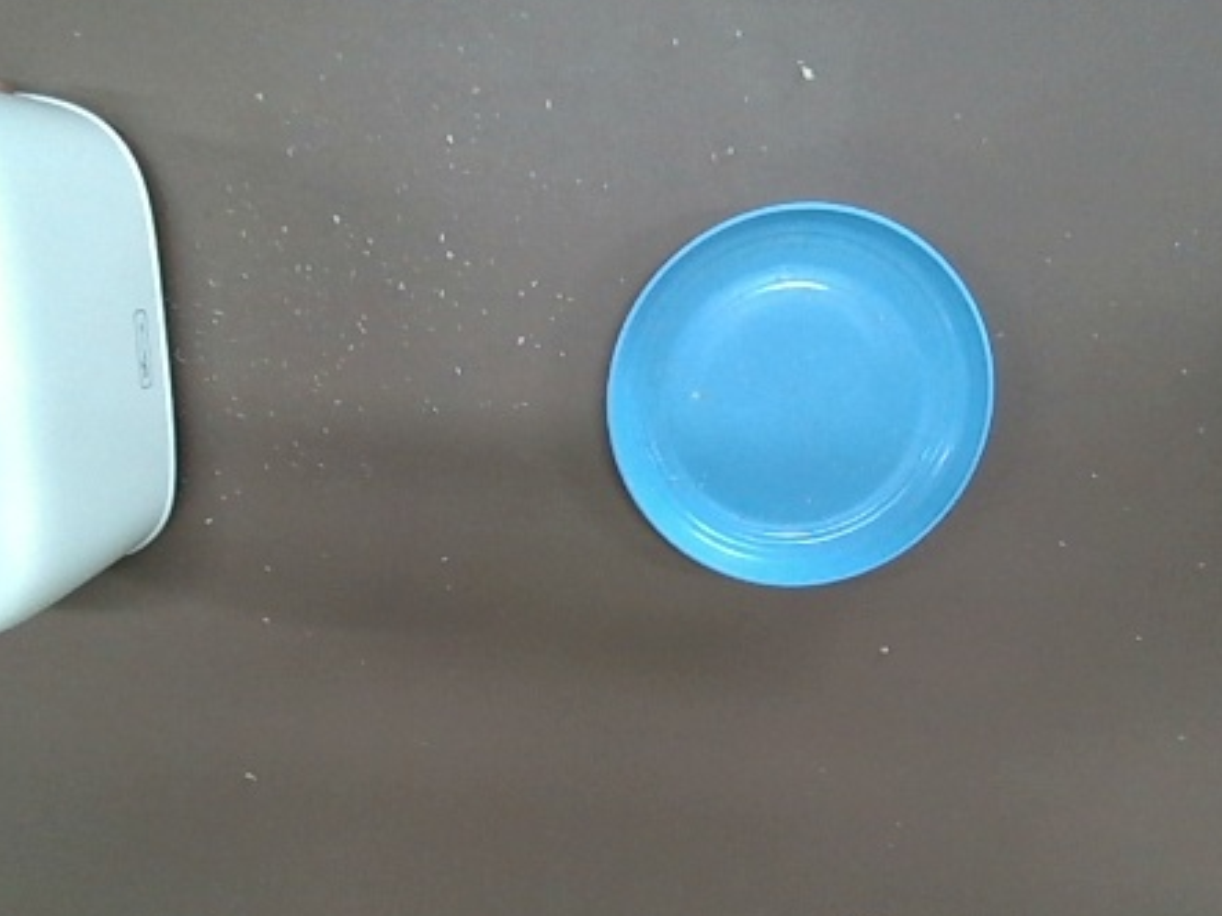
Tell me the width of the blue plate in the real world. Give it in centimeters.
19.7 cm.

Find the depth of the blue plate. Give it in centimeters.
56.1 cm.

